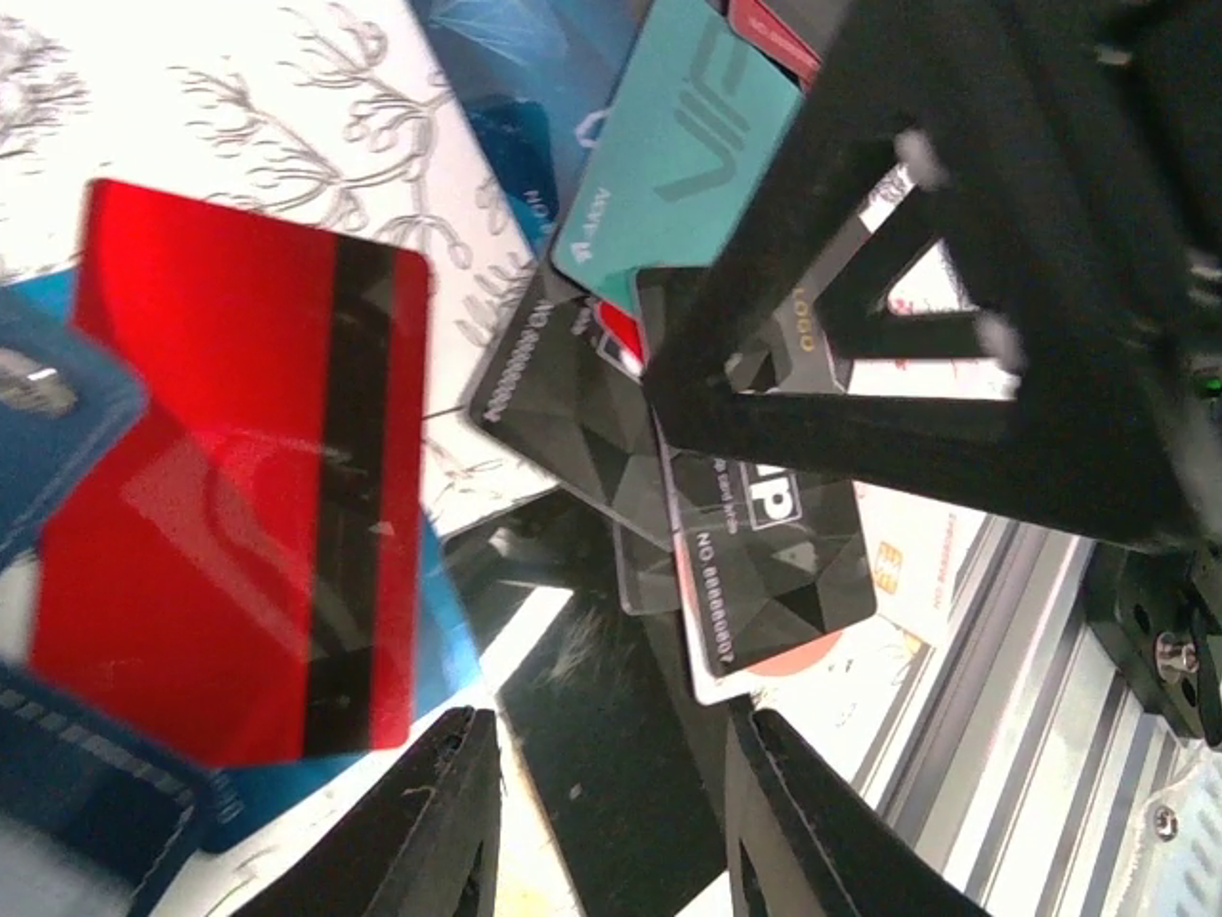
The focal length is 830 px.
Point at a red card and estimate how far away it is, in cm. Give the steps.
Location: (230, 543)
Edges: (213, 765), (267, 218)
Apparent size = sqrt((267 - 213)**2 + (765 - 218)**2) = 550 px
Actual size ~ 8.5 cm
Depth = focal length * actual size / apparent size = 830 * 8.5 / 550 = 12.8 cm
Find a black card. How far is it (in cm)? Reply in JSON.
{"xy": [554, 400], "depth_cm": 15.9}
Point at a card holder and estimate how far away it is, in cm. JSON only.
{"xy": [16, 405], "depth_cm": 9.0}
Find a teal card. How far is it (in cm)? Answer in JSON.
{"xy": [701, 109], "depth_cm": 19.1}
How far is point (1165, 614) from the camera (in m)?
0.26
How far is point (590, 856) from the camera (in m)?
0.15
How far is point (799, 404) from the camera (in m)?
0.12
